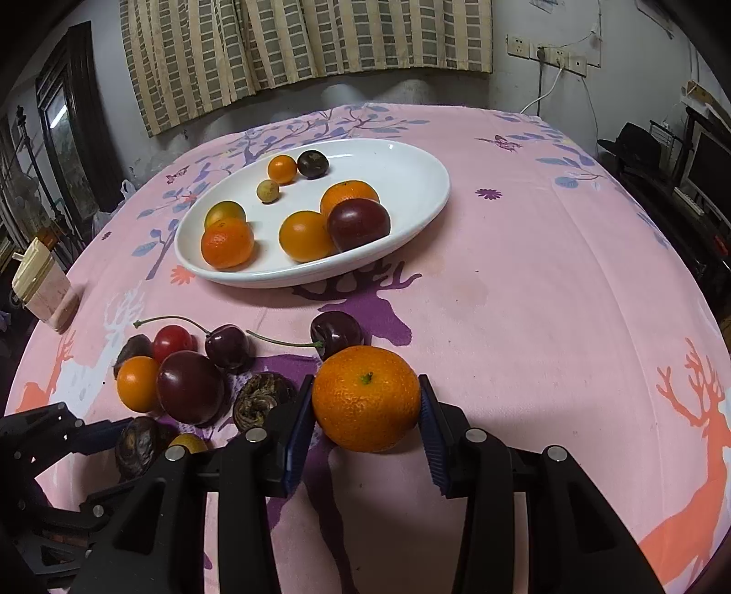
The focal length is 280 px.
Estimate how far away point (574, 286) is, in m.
0.16
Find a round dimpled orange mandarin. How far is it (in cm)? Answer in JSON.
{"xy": [365, 397], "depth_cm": 9.5}
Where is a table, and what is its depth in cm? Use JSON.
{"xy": [525, 292], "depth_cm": 16.0}
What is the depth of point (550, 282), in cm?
16.2
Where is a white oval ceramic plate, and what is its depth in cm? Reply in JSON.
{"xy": [411, 182], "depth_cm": 25.0}
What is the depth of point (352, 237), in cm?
16.1
